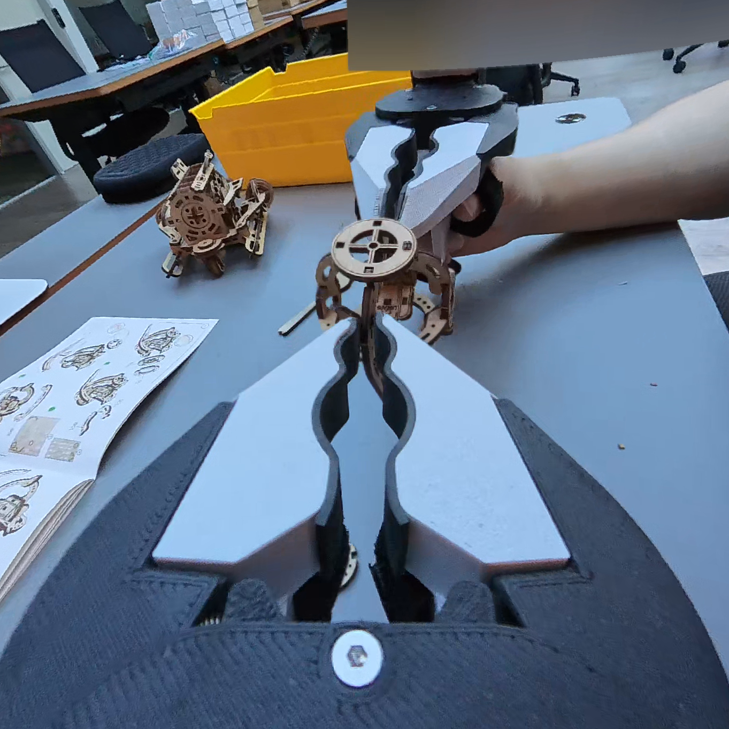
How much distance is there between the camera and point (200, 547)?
0.220 ft

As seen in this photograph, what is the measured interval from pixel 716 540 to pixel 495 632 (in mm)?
178

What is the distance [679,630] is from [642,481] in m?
0.165

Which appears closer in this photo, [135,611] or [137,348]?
[135,611]

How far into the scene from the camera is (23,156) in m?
4.154

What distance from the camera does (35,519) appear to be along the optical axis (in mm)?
236

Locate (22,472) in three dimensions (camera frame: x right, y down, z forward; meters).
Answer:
(-0.211, 0.066, 0.271)

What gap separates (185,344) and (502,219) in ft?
0.843

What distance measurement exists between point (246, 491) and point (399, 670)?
0.038 metres

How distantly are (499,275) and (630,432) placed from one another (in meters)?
0.158

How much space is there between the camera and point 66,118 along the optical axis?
216.8cm

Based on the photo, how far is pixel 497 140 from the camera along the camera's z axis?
0.654 ft

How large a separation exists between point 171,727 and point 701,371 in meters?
0.277

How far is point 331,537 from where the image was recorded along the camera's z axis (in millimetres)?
76

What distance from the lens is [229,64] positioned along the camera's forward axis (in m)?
2.922

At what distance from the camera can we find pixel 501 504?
0.238 ft

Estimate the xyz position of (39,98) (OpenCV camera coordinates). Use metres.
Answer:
(-1.497, -1.233, 1.995)

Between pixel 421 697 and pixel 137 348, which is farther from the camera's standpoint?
pixel 137 348

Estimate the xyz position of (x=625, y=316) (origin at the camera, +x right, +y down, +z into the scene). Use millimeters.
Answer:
(167, -31, 271)

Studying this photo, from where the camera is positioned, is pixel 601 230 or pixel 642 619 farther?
pixel 601 230

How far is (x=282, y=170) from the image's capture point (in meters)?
0.535
